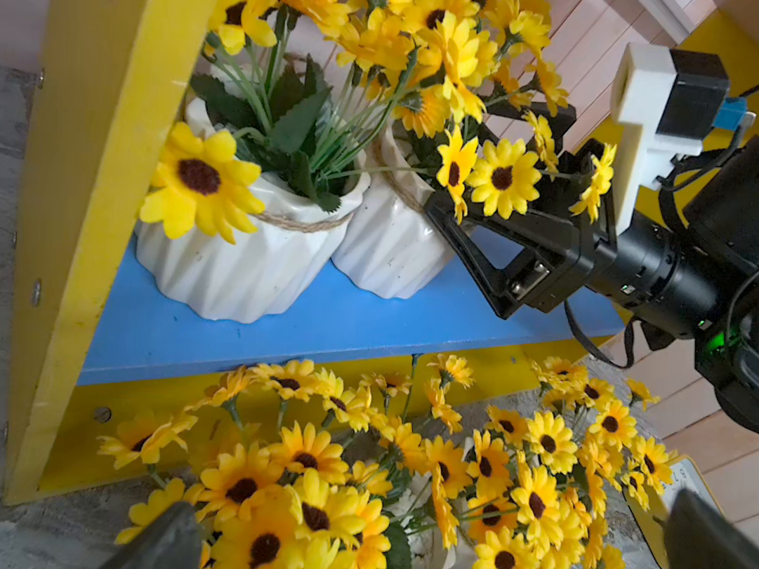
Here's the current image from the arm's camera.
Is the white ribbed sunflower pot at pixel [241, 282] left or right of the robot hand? That's left.
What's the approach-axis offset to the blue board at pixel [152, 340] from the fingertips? Still 102 mm.
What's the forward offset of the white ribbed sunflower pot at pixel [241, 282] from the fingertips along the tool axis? Looks like 118 mm.
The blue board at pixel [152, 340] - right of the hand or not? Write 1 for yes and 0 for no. 0
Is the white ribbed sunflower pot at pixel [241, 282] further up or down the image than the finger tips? In the image, the white ribbed sunflower pot at pixel [241, 282] appears further up.
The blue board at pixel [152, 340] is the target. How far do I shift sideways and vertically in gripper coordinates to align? It's 120 mm left and 37 mm down in the gripper's frame.
